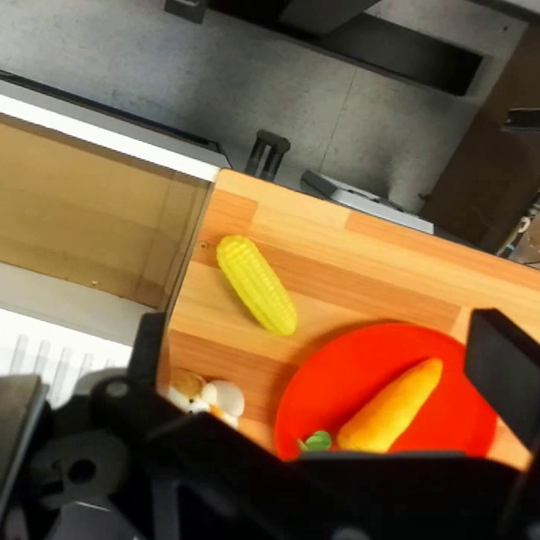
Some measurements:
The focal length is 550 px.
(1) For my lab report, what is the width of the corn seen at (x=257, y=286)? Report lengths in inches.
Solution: about 1.3 in
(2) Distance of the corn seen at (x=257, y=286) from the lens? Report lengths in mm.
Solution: about 417 mm
